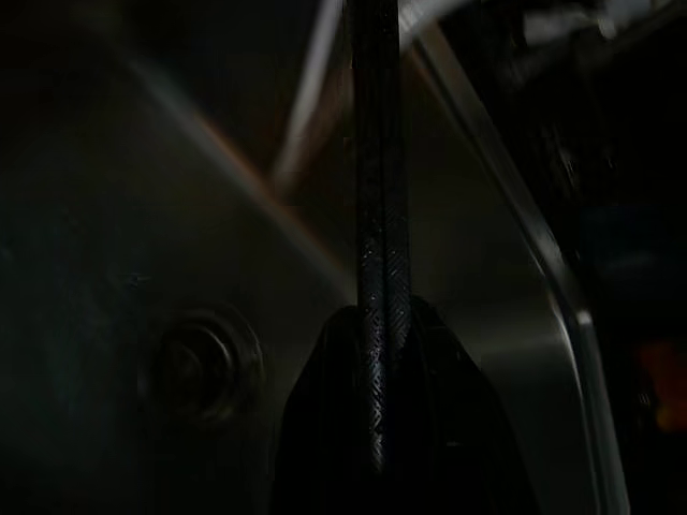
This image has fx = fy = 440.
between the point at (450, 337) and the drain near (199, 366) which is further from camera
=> It's the drain near (199, 366).
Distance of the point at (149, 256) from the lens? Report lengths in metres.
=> About 0.313 metres.
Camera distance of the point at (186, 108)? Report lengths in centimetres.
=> Looks like 33.4 centimetres.
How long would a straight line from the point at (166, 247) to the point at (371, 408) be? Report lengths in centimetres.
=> My estimate is 28.0 centimetres.
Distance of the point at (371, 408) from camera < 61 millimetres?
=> No
